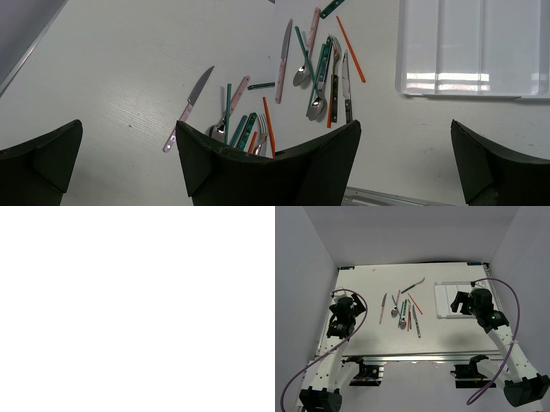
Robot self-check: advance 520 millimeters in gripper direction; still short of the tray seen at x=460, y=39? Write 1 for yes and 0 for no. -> 0
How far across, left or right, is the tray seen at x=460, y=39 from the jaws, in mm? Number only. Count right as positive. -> +99
